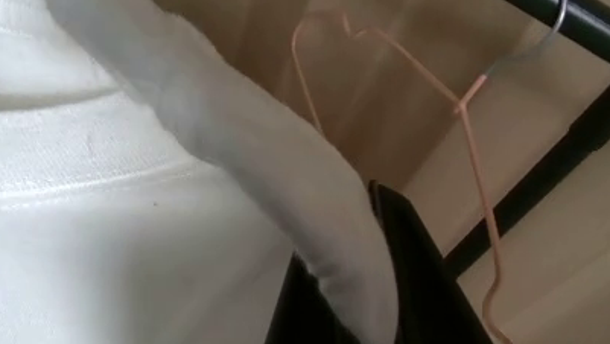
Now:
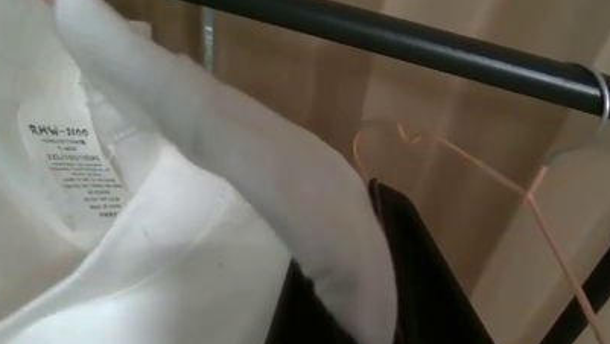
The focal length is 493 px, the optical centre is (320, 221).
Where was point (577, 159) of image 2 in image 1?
[511, 96]
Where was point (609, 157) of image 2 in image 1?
[540, 101]
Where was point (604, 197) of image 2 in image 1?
[526, 141]
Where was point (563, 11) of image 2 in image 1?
out of view
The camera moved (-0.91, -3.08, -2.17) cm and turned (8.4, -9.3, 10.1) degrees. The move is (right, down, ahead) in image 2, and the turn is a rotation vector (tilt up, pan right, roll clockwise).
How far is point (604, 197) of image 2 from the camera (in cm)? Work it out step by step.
Match in image 1: (526, 141)
Lens distortion: small
Corrected for the turn = (526, 141) rotated by (-8.4, 9.3, -10.1) degrees = (610, 166)
Disparity in y = 166 - 197 = -31 px
Pixels from centre = 166 - 221 = -55 px
Depth = (focal length × move down - pixels from centre × move ahead) / disparity = (493 × (-3.08) - (-55) × (-2.17)) / (-31) = (-1518.44 - 119.35) / (-31) = -1637.79 / (-31) = 52.8 cm
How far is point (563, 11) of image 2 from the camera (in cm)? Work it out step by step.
Match in image 1: out of view, so can't triangulate
Depth by eye ≈ 43.5 cm
